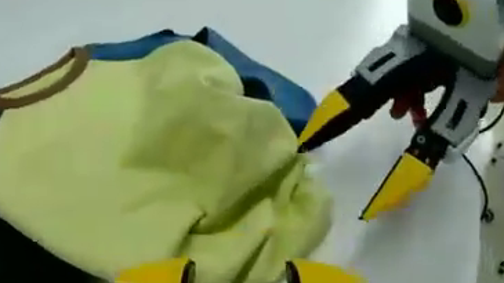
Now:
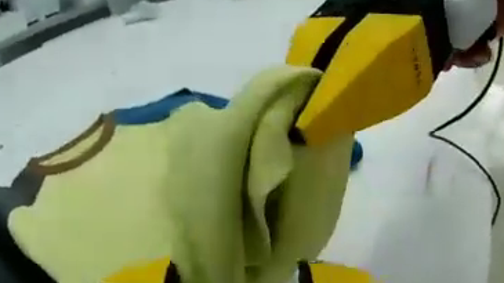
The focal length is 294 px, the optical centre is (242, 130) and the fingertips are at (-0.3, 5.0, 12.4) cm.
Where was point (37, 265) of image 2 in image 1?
out of view
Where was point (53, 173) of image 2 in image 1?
[13, 107]
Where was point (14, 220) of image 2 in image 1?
out of view
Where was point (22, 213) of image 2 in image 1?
out of view
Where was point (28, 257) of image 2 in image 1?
out of view
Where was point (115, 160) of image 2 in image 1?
[84, 97]
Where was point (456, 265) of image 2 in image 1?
[445, 264]
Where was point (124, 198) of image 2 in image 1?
[89, 140]
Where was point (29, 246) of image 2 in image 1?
out of view
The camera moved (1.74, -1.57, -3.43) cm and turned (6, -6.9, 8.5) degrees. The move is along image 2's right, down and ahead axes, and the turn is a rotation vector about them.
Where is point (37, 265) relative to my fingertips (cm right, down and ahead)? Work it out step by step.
Match in image 1: out of view, so can't triangulate
Estimated depth ≈ 18.1 cm
Right of the camera ≈ -17.0 cm
Down from the camera ≈ 11.2 cm
Offset = (right, down, depth) - fingertips = (-17.0, 11.2, 18.1) - (-0.3, 5.0, 12.4) = (-16.7, 6.2, 5.7) cm
Would closing now pinch that exact spot? no
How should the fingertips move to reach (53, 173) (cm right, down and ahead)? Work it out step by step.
Match in image 1: (13, 107)
Lens distortion: too large to triangulate
Estimated depth ≈ 28.6 cm
Right of the camera ≈ -21.8 cm
Down from the camera ≈ 4.9 cm
Offset = (right, down, depth) - fingertips = (-21.8, 4.9, 28.6) - (-0.3, 5.0, 12.4) = (-21.5, -0.1, 16.2) cm
Would closing now pinch that exact spot? no
